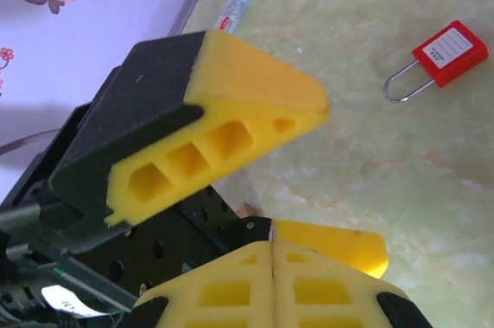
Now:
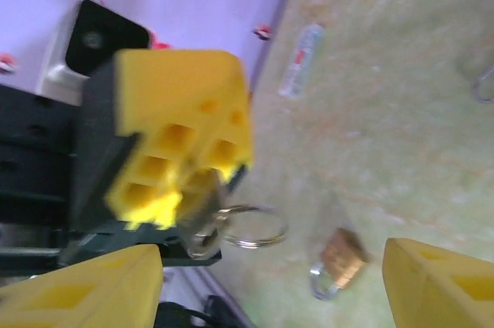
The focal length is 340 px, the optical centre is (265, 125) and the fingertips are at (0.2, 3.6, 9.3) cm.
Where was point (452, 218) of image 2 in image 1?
[350, 203]
